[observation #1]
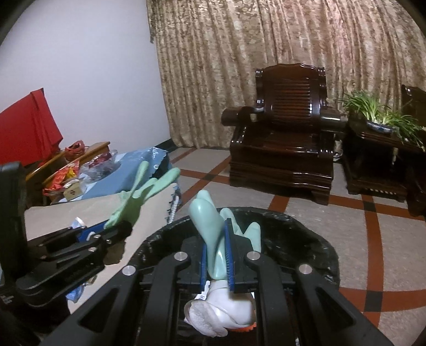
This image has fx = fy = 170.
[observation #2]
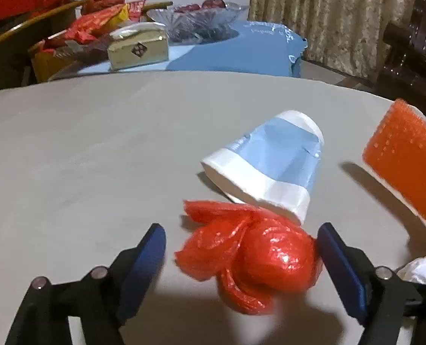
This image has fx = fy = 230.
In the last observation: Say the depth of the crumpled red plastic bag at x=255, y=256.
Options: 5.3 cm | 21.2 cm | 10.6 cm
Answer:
10.6 cm
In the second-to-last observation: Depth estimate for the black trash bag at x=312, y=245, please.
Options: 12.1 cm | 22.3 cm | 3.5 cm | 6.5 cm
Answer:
22.3 cm
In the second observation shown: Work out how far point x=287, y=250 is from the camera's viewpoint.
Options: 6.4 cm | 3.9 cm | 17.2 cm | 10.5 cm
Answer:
10.5 cm
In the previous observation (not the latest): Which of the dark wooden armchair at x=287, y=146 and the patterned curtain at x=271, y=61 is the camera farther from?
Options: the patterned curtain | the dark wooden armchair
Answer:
the patterned curtain
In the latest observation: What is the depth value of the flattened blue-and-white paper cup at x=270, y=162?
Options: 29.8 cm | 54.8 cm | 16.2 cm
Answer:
16.2 cm
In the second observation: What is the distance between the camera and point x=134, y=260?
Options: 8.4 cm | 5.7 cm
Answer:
8.4 cm
